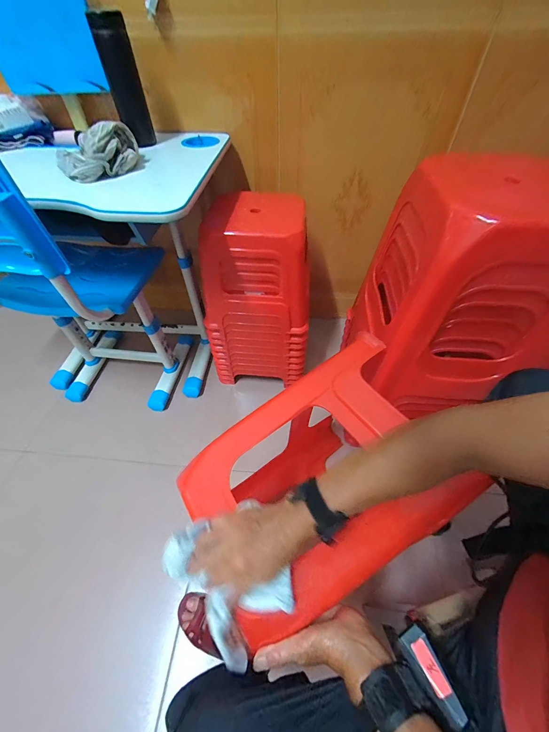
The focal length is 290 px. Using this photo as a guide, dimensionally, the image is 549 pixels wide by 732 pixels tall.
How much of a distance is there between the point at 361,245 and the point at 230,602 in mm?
996

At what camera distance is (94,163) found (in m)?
0.53

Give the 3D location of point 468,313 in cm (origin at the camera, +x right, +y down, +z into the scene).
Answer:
(35.9, -9.8, 53.1)

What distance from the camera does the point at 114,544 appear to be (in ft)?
2.59

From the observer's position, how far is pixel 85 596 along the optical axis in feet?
2.31

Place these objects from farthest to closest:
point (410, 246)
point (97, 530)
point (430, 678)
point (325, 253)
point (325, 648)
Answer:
1. point (325, 253)
2. point (97, 530)
3. point (410, 246)
4. point (325, 648)
5. point (430, 678)

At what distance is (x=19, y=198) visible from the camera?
0.43 metres

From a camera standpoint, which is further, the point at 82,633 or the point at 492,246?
the point at 82,633

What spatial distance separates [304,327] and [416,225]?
374 millimetres

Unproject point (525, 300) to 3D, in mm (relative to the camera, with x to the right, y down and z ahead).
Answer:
(431, -112, 493)

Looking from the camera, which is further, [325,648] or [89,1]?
[89,1]

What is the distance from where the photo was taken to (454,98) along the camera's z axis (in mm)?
588

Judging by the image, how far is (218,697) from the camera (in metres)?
0.29

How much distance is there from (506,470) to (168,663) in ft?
2.69

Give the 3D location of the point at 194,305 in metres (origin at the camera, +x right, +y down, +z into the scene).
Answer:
(-0.269, -0.204, 0.963)

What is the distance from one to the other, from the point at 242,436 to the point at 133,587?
60.2 centimetres

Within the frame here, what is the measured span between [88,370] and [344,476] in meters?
1.02

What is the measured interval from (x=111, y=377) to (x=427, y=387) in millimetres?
1009

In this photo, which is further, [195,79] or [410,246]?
[195,79]

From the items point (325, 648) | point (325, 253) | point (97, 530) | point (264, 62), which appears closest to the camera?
point (325, 648)

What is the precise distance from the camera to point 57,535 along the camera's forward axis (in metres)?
0.77

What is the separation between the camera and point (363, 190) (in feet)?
2.66

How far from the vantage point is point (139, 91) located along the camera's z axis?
61.8 cm
